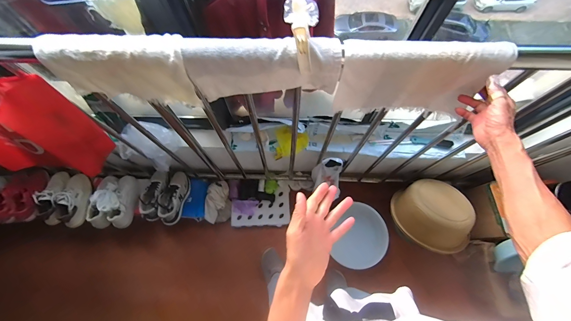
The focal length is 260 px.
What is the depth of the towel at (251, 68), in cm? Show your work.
Endpoints: (185, 67), (342, 65)
True size ≈ 35.5 cm
Size in the image = √((342 - 185)² + (67 - 65)²) = 157 px
Depth = focal length · true size / size in the image = 260 · 35.5 / 157 = 58.8 cm
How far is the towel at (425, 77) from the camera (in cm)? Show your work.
Endpoints: (343, 61), (513, 62)
True size ≈ 39.1 cm
Size in the image = √((513 - 343)² + (62 - 61)²) = 170 px
Depth = focal length · true size / size in the image = 260 · 39.1 / 170 = 59.8 cm
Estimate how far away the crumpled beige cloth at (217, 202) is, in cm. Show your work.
Endpoints: (217, 181), (217, 222)
True size ≈ 23.3 cm
Size in the image = 222 - 181 = 41 px
Depth = focal length · true size / size in the image = 260 · 23.3 / 41 = 147.8 cm
